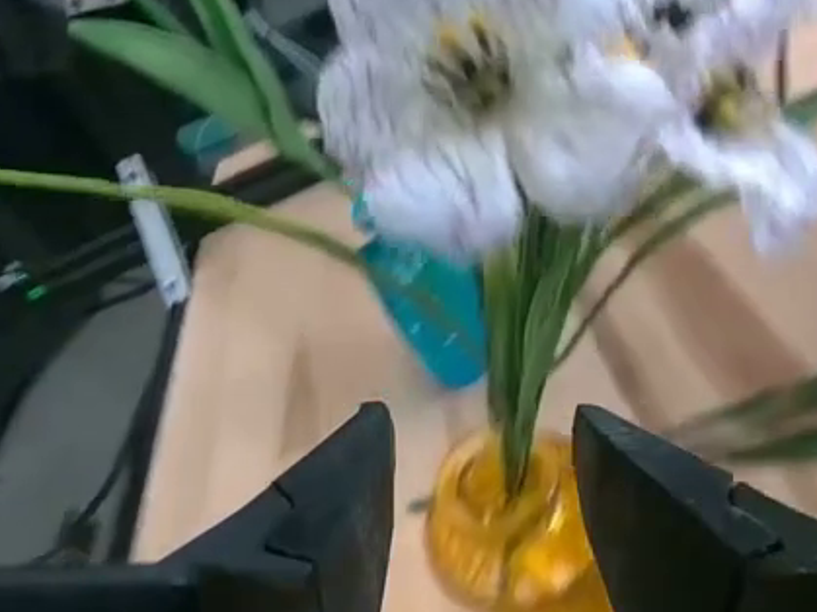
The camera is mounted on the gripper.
What direction, left or right, puts the gripper in line with the yellow vase at 505,544?
A) left B) right
B
fingertips to the yellow vase at 505,544, forward component along the tool axis only?
A) 8.0cm B) 14.5cm
A
i need the depth for the blue vase at 445,338
A) 17.7cm B) 35.3cm
B
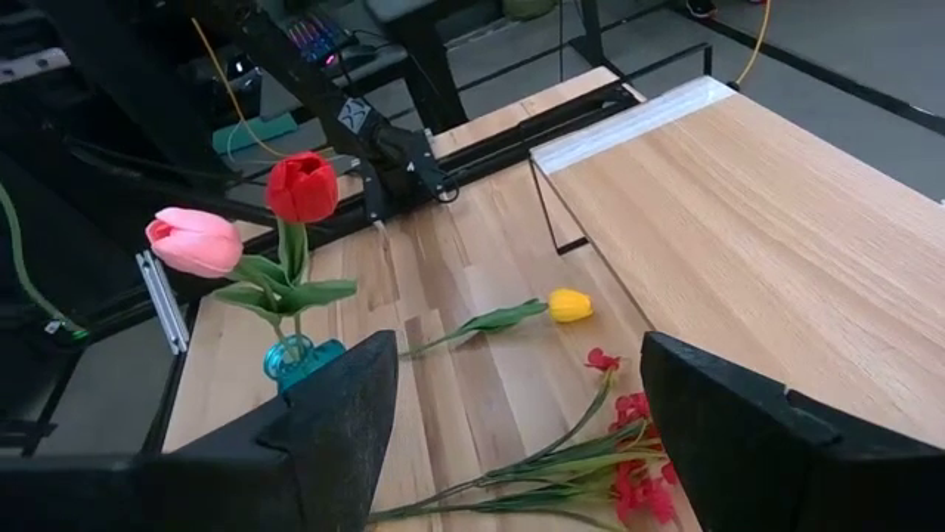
What direction, left or right, puts the gripper in line with the blue vase?
A) right B) left
B
fingertips to the yellow tulip at 569,303, forward component along the tool axis only?
A) 35.2cm B) 18.0cm
A
i need the depth for the red tulip at 303,179
A) 165.6cm B) 84.1cm C) 21.7cm D) 42.7cm
C
